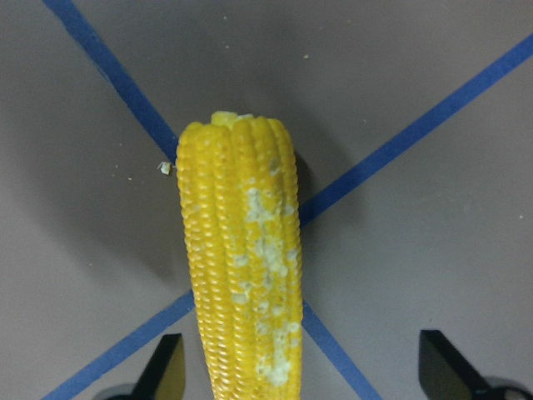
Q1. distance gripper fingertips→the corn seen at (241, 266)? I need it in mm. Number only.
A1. 39

